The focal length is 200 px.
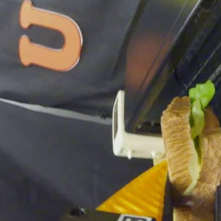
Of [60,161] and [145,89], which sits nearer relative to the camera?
[145,89]

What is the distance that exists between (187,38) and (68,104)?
900 mm

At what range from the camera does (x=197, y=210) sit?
0.095 metres

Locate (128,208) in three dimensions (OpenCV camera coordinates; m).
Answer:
(0.003, 0.054, 0.088)

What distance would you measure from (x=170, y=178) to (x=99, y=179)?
2.737ft

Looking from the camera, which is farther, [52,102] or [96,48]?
[52,102]

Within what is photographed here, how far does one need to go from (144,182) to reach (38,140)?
3.020 ft

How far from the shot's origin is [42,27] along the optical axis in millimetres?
711

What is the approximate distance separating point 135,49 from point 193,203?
0.954 feet

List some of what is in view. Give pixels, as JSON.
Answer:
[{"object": "white block", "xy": [129, 138]}]

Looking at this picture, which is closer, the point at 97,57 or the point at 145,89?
the point at 145,89

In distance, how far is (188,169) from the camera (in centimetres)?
10.2

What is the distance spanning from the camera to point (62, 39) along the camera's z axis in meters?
0.737

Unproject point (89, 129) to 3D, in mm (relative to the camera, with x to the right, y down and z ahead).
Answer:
(-108, 110, 1007)

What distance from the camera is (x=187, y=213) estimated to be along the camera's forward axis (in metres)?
0.097

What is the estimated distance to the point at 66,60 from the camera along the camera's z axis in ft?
2.655

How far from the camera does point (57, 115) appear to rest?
1028 mm

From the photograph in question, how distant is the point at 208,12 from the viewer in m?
0.138
